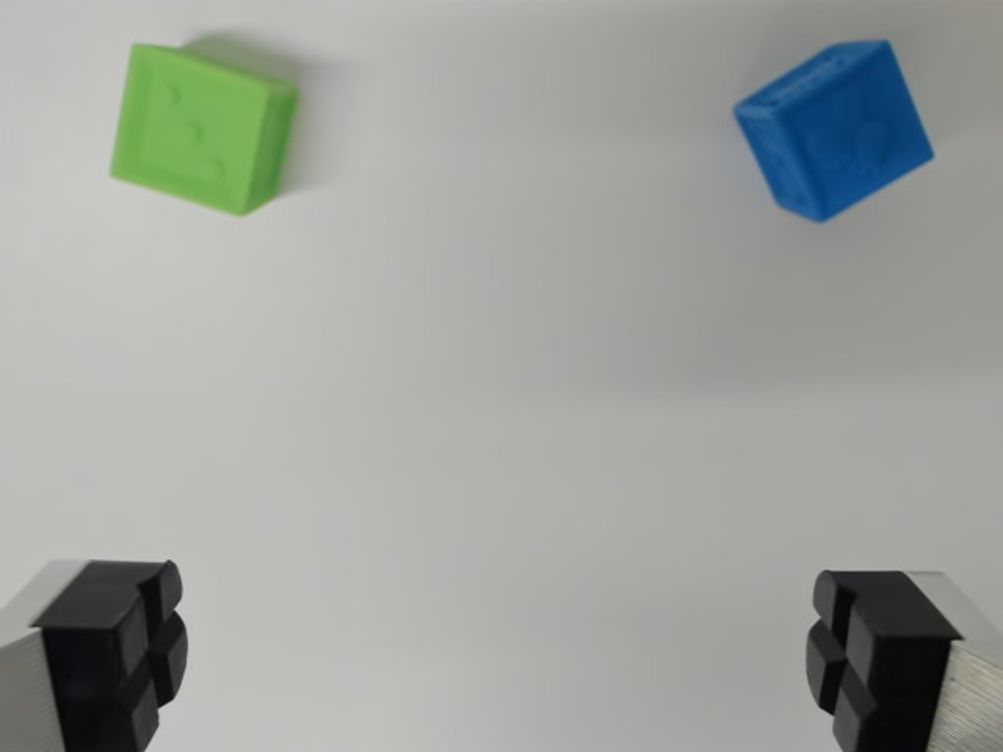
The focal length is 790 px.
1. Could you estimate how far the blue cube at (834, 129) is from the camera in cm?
33.5 centimetres.
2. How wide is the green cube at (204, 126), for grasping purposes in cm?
7.0 centimetres.
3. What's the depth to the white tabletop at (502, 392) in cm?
41.9 centimetres.
